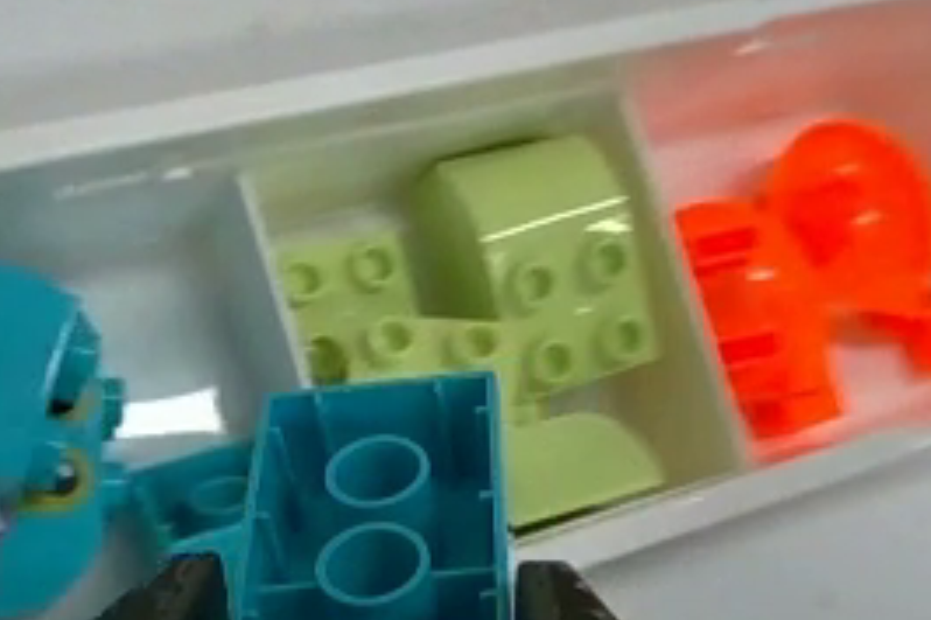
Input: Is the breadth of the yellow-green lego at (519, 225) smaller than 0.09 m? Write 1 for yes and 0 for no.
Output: 1
